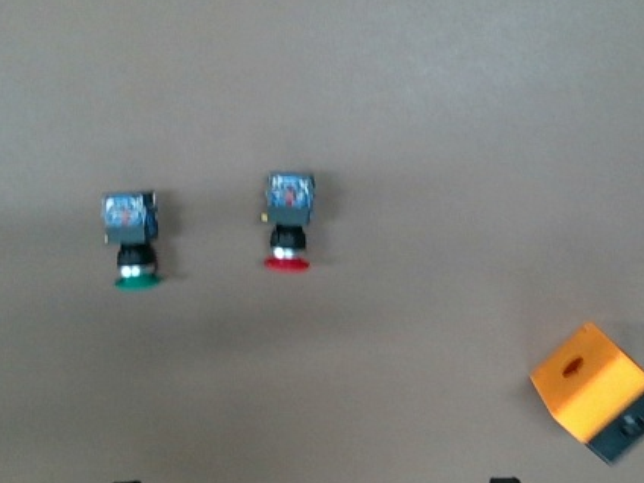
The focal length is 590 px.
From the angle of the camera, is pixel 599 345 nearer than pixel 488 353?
Yes

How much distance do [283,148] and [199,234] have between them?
0.102 meters

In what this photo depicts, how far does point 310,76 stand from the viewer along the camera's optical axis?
467 mm

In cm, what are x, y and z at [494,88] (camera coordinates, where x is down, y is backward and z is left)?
(-11.8, -45.4, -13.4)

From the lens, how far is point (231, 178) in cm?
49.1

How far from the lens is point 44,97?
1.610ft

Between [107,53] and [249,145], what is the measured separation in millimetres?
131

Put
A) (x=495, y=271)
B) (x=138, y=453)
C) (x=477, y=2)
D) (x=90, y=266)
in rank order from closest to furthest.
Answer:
(x=477, y=2) < (x=495, y=271) < (x=90, y=266) < (x=138, y=453)

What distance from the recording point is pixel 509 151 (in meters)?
0.463

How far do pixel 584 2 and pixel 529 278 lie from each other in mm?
216

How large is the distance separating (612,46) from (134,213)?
39.1 centimetres

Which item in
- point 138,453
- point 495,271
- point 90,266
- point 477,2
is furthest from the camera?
point 138,453

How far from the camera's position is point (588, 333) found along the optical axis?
18.62 inches

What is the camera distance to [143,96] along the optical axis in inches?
19.01

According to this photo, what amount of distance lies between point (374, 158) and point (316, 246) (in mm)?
87

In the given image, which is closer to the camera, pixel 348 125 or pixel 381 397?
pixel 348 125

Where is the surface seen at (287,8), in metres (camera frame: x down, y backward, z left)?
(-0.176, -0.457, 0.025)

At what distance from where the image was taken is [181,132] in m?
0.486

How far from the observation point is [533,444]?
0.515 meters

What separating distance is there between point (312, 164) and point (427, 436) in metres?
0.265

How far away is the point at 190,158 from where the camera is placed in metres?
0.490

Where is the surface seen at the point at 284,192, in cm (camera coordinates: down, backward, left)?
(-3.8, -46.2, 2.8)
